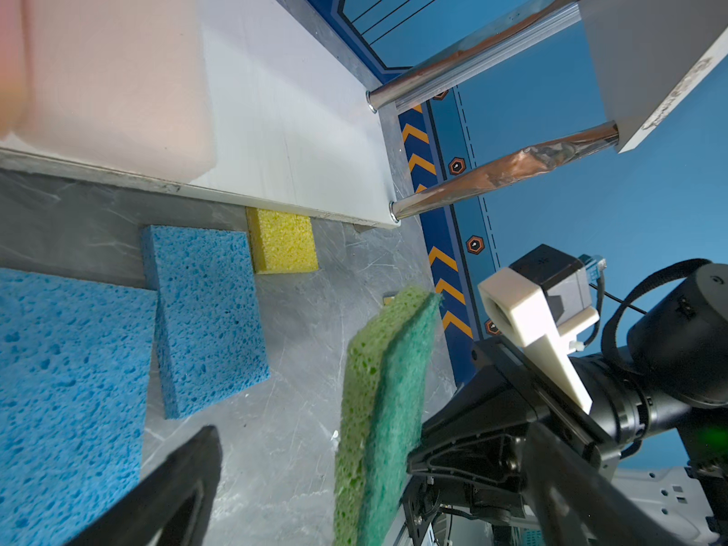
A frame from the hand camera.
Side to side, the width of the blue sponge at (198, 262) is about 7.4 cm.
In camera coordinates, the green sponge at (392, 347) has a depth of 11.1 cm.
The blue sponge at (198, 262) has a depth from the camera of 22.7 cm.
